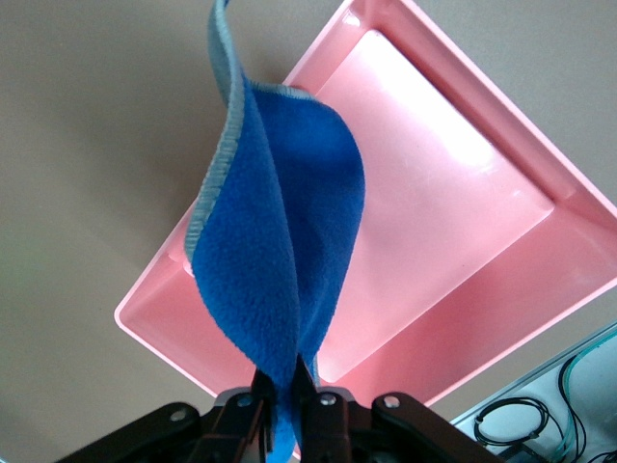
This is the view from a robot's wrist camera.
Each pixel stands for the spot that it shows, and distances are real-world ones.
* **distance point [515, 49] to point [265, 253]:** 10.7 inches.
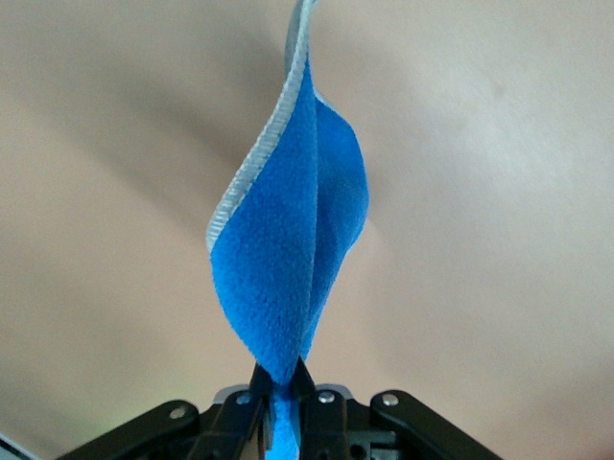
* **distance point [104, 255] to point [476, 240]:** 16.6 inches.
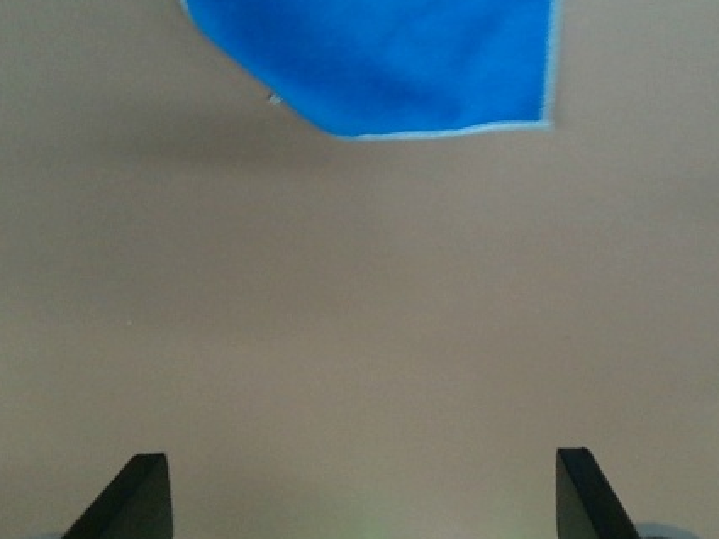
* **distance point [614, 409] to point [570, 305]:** 4.6 inches.
